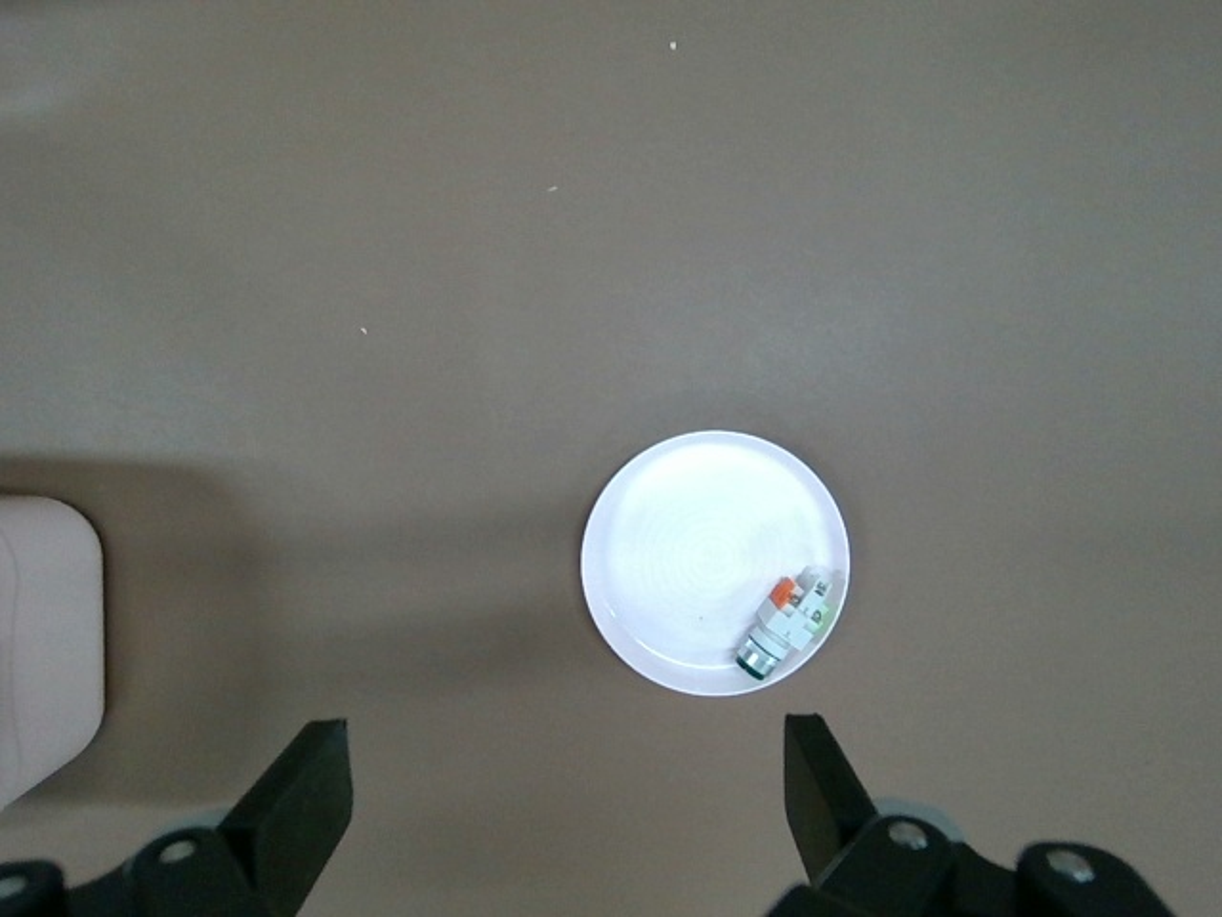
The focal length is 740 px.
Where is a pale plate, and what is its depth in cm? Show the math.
Location: (715, 514)
Edge pixels: (583, 563), (848, 563)
Apparent size = 848 − 583 = 265 px
True size ≈ 18.4 cm
Depth = focal length × true size ÷ apparent size = 740 × 18.4 ÷ 265 = 51.4 cm
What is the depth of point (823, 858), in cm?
12.0
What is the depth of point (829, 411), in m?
0.519
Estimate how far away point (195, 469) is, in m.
0.536
